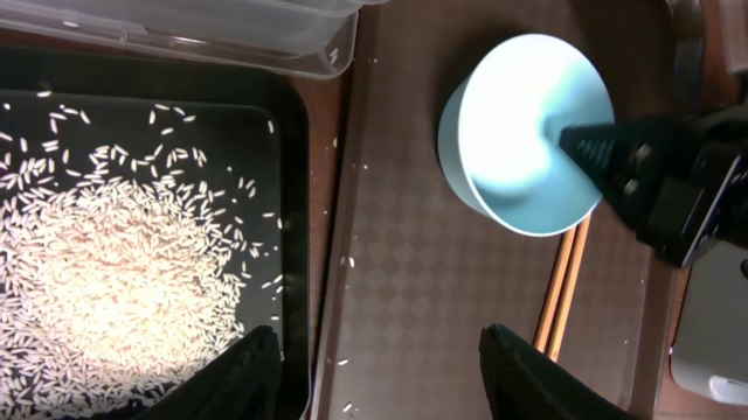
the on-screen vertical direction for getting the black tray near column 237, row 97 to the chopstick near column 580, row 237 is down
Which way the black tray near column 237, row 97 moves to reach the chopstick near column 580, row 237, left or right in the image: right.
